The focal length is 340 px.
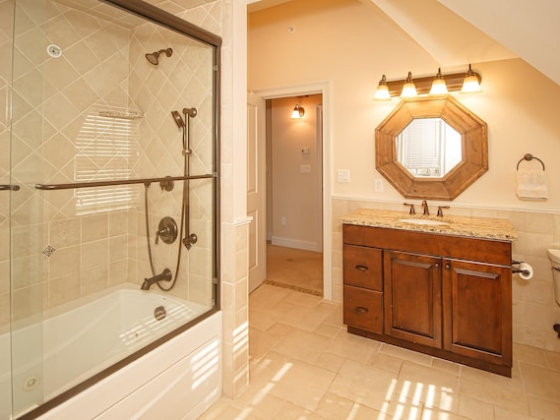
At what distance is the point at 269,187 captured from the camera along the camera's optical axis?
219 inches

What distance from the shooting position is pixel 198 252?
2010mm

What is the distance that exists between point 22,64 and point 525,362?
329cm

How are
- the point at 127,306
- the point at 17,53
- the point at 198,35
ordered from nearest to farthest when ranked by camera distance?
the point at 17,53
the point at 198,35
the point at 127,306

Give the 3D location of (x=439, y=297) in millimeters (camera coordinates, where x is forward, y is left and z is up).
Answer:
(2249, -1059, -581)

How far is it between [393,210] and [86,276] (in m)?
2.34

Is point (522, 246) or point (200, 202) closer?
point (200, 202)

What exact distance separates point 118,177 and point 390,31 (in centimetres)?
240

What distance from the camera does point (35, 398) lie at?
119cm

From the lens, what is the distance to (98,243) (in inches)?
86.2

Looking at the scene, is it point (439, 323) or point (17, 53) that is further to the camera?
point (439, 323)

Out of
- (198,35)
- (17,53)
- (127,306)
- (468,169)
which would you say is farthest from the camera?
(468,169)

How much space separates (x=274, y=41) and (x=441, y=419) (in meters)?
3.39

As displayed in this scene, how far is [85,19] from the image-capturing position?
77.0 inches

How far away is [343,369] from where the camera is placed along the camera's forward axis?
224 centimetres

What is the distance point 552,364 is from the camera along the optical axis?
7.39 feet

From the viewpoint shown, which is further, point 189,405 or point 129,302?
point 129,302

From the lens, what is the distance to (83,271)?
2.10 m

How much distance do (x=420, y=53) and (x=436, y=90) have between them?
0.43 metres

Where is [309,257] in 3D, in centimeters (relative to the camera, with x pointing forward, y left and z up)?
(487, -42, -67)

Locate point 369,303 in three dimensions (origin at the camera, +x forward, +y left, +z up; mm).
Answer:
(2515, -663, -692)

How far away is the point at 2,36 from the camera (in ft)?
5.53

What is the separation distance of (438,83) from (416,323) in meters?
1.73
